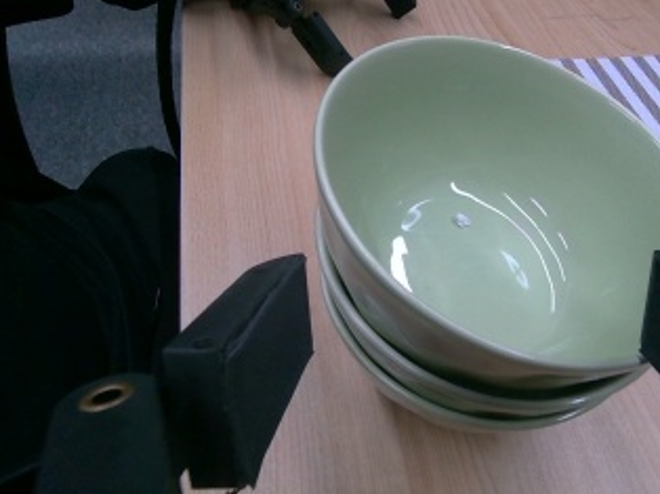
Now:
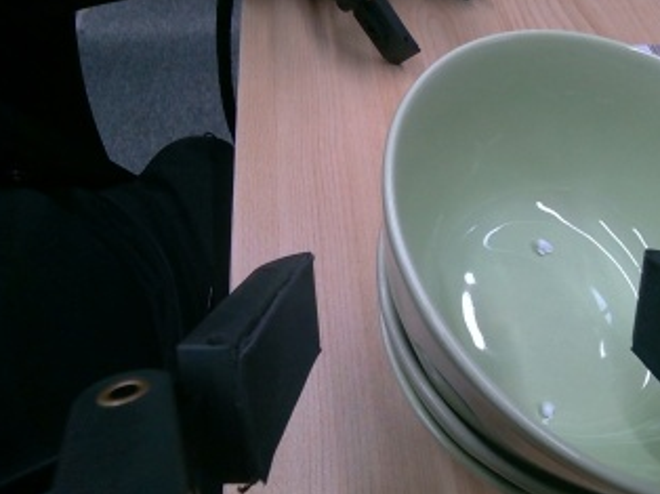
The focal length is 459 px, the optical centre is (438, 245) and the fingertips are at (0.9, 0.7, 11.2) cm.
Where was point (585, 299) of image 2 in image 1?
[499, 262]
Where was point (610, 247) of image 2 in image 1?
[519, 220]
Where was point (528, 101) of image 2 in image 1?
[444, 97]
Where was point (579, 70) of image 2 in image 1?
[484, 70]
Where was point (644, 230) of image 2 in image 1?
[545, 206]
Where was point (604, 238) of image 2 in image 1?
[513, 213]
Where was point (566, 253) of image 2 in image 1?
[482, 225]
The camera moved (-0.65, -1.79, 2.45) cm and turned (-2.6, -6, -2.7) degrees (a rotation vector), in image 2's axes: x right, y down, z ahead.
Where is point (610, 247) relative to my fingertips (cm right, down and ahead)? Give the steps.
Match in image 1: (519, 220)
Lens distortion: small
Without the rotation = (519, 220) rotated by (2.6, 6, 2.7) degrees = (572, 203)
Shift in y = 203 - 247 = -44 px
Pixels from centre = 203 - 245 = -42 px
Depth = (focal length * move down - pixels from centre * move ahead) / shift = (459 * (-1.79) - (-42) * 2.45) / (-44) = (-821.61 - (-102.9)) / (-44) = -718.71 / (-44) = 16.3 cm
Right of the camera = (x - centre x) * depth / focal length = (610 - 438) * 16.3 / 459 = 6.1 cm
Down from the camera = (y - centre y) * depth / focal length = (247 - 245) * 16.3 / 459 = 0.1 cm
From the fingertips = (right, down, depth) - fingertips = (6.1, 0.1, 16.3) - (0.9, 0.7, 11.2) = (5.2, -0.6, 5.1) cm
Between the fingers? no
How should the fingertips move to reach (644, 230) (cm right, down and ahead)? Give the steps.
Match in image 1: (545, 206)
Lens distortion: small
Without the rotation = (545, 206) rotated by (2.6, 6, 2.7) degrees = (600, 190)
Shift in x = 600 - 644 = -44 px
Pixels from centre = 600 - 438 = 162 px
Depth = (focal length * move right - pixels from centre * move ahead) / shift = (459 * (-0.65) - 162 * 2.45) / (-44) = (-298.35 - 396.9) / (-44) = -695.25 / (-44) = 15.8 cm
Right of the camera = (x - centre x) * depth / focal length = (644 - 438) * 15.8 / 459 = 7.1 cm
Down from the camera = (y - centre y) * depth / focal length = (230 - 245) * 15.8 / 459 = -0.5 cm
From the fingertips = (right, down, depth) - fingertips = (7.1, -0.5, 15.8) - (0.9, 0.7, 11.2) = (6.2, -1.2, 4.6) cm
Between the fingers? no
